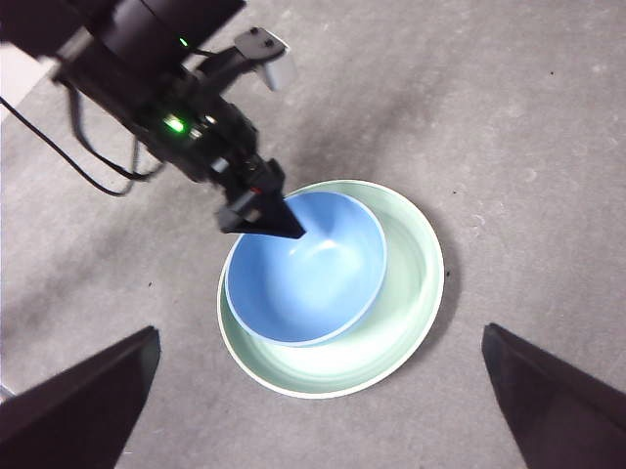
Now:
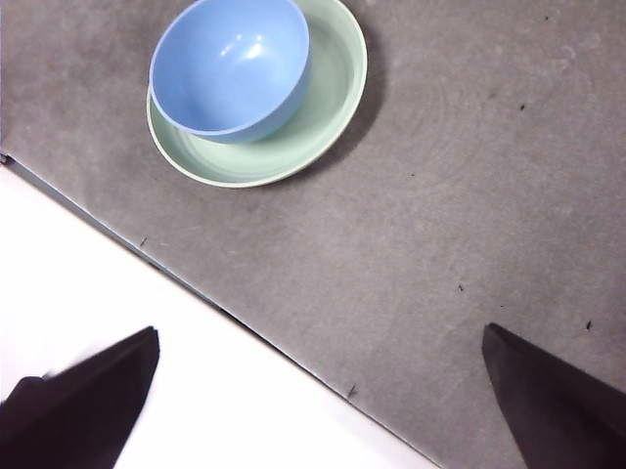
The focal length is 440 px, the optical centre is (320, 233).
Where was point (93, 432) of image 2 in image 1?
on the gripper
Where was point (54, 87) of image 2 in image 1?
[31, 300]
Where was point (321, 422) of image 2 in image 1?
out of view
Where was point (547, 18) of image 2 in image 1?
[454, 192]
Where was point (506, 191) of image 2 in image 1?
[447, 357]
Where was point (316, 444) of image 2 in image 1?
out of view
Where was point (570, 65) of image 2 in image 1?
[482, 231]
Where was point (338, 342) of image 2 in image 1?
out of view
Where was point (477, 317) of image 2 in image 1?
out of view
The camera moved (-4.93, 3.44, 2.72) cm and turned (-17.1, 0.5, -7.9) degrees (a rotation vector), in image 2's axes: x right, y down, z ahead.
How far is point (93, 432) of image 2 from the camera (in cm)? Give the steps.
Match in image 1: it moves with the camera, so can't triangulate
Depth ≈ 9.4 cm
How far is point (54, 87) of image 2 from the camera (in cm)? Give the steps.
Match in image 1: (31, 300)
Lens distortion: small
With the camera's turn undone = (31, 300) rotated by (17.1, -0.5, 7.9) degrees = (24, 126)
Parallax in y = 126 − 87 = 39 px
Pixels from centre = 126 − 233 = -107 px
Depth = (focal length × move down − pixels from centre × move ahead) / parallax = (440 × 3.44 − (-107) × 2.72) / 39 = (1513.6 − (-291.04)) / 39 = 1804.64 / 39 = 46.3 cm
